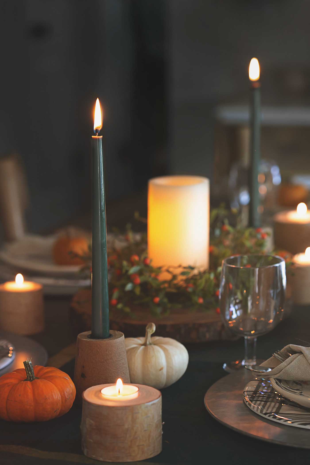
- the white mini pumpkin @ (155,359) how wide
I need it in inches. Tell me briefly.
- The breadth of the white mini pumpkin @ (155,359) is about 3.3 inches.
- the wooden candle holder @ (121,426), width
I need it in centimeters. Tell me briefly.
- The real-world width of the wooden candle holder @ (121,426) is close to 8.4 centimeters.
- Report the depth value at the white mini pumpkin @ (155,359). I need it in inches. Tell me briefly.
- From where the picture was taken, the white mini pumpkin @ (155,359) is about 44.5 inches away.
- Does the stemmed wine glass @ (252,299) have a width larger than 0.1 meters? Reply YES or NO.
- NO
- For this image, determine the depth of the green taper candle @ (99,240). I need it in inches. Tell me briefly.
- From the viewpoint of this photo, the green taper candle @ (99,240) is 40.1 inches away.
